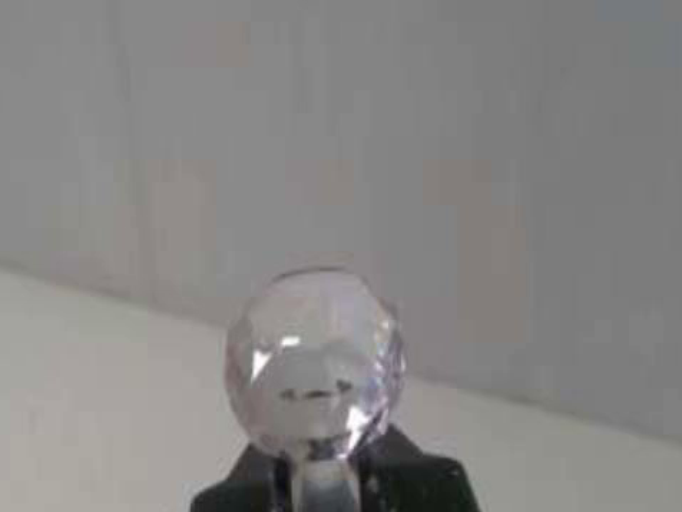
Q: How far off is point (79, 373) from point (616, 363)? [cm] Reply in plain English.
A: Around 33.4 cm.
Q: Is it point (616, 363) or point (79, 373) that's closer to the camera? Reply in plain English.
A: Point (616, 363) is closer.
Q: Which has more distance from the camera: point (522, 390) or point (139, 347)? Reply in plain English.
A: Point (139, 347).
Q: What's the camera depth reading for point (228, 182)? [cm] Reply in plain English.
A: The camera is 44.6 cm from point (228, 182).
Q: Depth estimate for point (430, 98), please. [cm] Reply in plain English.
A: I'd say 36.1 cm.
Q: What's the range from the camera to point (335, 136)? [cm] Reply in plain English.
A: 39.5 cm.
